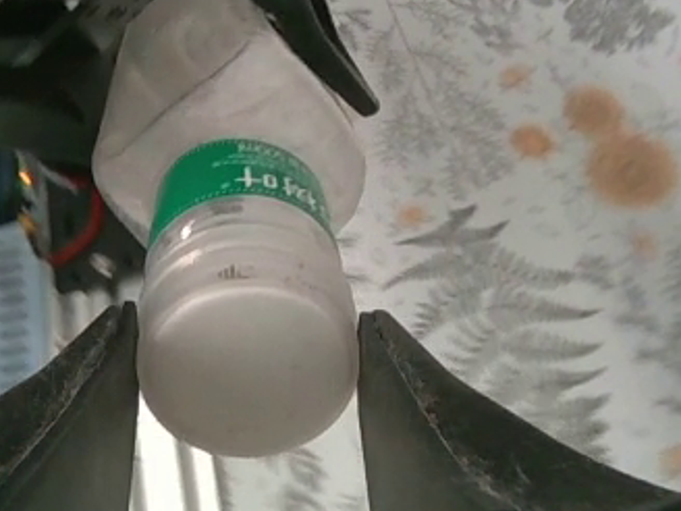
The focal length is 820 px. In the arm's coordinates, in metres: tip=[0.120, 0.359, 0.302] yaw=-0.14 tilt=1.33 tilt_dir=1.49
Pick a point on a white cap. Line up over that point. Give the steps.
White cap: pixel (243, 364)
Spot straight below the gripper: (251, 324)
Gap right in the image ≈ 0.000 m
Gap up in the image ≈ -0.010 m
Image right, in the arm's axes = (cos(yaw), sin(yaw)) = (cos(-0.14), sin(-0.14)) = (0.990, -0.140)
Image up, in the arm's axes = (-sin(yaw), cos(yaw)) = (0.140, 0.990)
Move = gap right · image right + gap up · image up = 0.000 · (0.990, -0.140) + (-0.010) · (0.140, 0.990) = (-0.001, -0.010) m
Goal = tip + move = (0.120, 0.359) + (-0.001, -0.010) = (0.119, 0.349) m
Length of the move = √((-0.001)² + (-0.010)²) = 0.010 m
Lined up before the move (within 0.02 m)? 0.010 < 0.02, so yes
